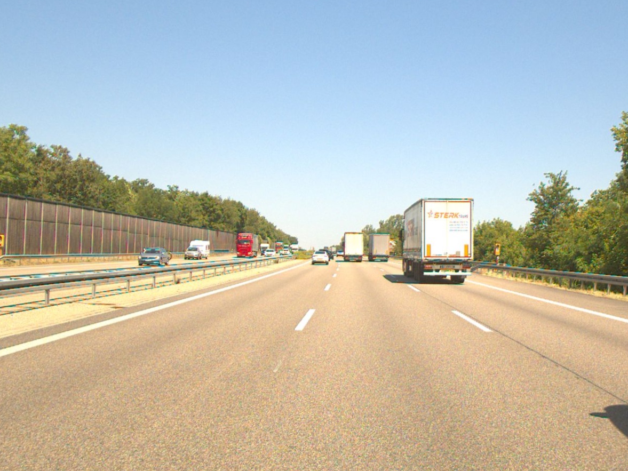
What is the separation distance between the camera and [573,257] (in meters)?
49.7

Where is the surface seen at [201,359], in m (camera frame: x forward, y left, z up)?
(12.22, 1.57, -1.66)

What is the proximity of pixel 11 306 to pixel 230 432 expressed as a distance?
15.9m

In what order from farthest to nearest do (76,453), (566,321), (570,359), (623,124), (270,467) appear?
(623,124)
(566,321)
(570,359)
(76,453)
(270,467)

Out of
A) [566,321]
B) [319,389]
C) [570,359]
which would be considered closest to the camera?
[319,389]

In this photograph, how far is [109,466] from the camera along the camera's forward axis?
619 cm

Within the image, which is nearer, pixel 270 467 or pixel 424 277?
pixel 270 467

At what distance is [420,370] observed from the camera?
11013mm

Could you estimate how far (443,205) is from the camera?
135 ft

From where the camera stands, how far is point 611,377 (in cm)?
1031

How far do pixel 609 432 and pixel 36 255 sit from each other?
6972 centimetres

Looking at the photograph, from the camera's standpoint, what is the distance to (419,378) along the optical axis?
1024 centimetres

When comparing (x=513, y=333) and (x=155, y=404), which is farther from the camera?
(x=513, y=333)

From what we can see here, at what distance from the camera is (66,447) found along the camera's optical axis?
682 centimetres

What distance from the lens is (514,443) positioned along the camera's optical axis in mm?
6756

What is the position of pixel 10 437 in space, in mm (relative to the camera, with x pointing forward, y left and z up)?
(7255, 2468, -1574)

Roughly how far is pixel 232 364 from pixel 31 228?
6983 cm

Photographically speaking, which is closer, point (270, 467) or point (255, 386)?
point (270, 467)

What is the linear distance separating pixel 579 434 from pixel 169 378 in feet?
16.7

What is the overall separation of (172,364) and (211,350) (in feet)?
5.10

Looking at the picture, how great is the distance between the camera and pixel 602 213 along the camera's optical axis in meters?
52.9

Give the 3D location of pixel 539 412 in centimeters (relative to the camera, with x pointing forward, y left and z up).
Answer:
(811, -216, -162)

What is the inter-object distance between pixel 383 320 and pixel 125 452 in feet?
41.4
